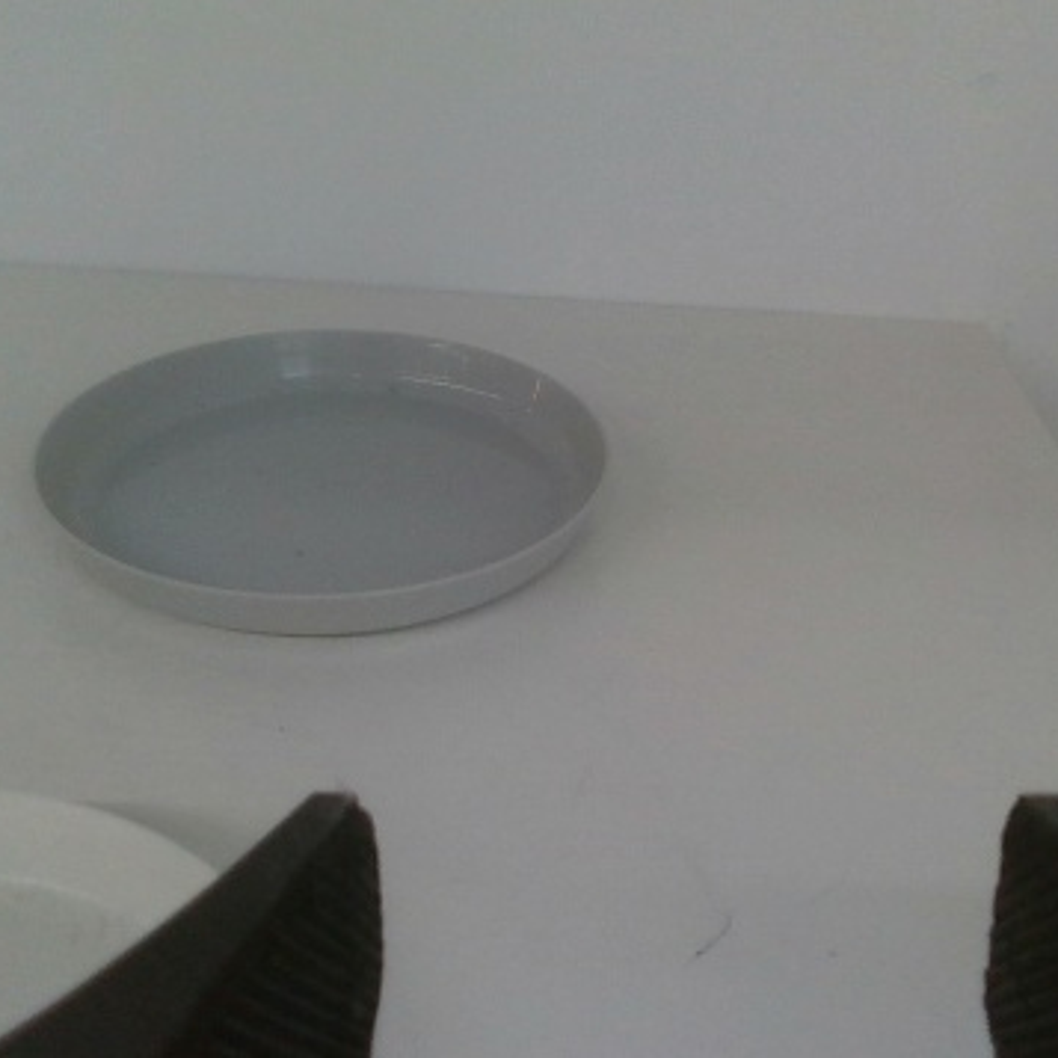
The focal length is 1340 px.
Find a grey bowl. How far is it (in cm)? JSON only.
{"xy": [306, 481], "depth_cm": 47.3}
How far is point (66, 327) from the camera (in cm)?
56.8
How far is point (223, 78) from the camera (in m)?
0.58
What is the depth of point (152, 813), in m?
0.33
